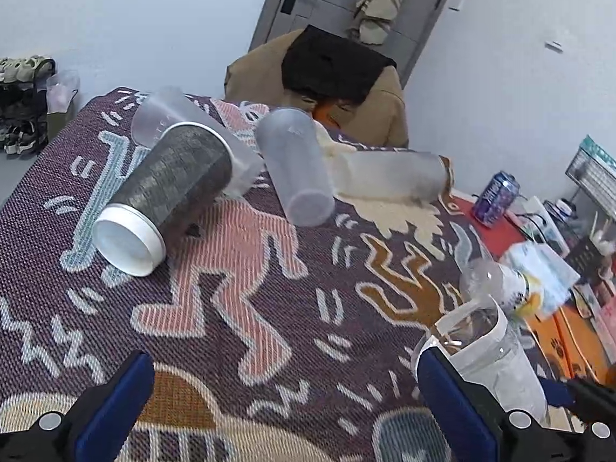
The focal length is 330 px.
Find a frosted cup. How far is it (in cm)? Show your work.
Location: (285, 136)
Edges: (269, 175), (323, 160)
Size in the image = √((323 − 269)² + (175 − 160)²) = 56 px
Actual size ≈ 6.8 cm
Distance = focal length × actual size / size in the image = 330 × 6.8 / 56 = 40.1 cm
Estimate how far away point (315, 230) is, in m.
0.378
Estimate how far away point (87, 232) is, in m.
0.268
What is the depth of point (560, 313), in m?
0.478
